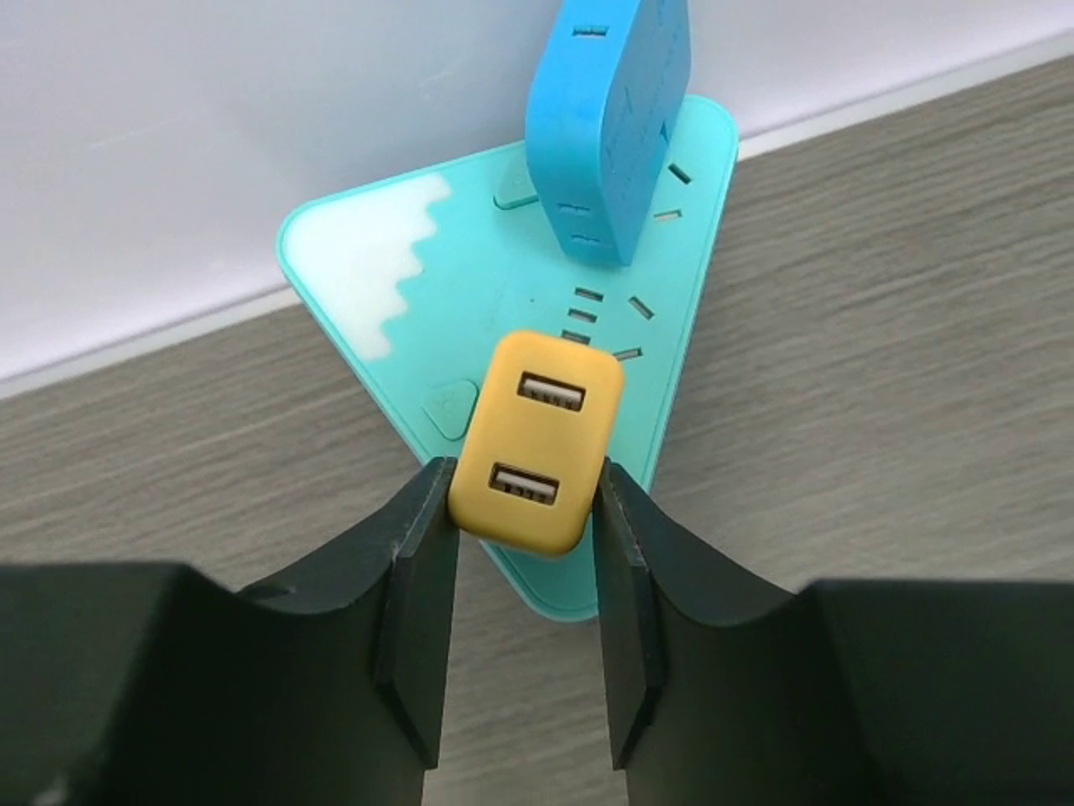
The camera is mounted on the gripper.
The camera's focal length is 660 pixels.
| farther of the teal socket and the blue plug near (608,118) | The teal socket. |
| object width the yellow plug near (534,440) | 2.6 centimetres. |
| estimated depth of the yellow plug near (534,440) | 12.1 centimetres. |
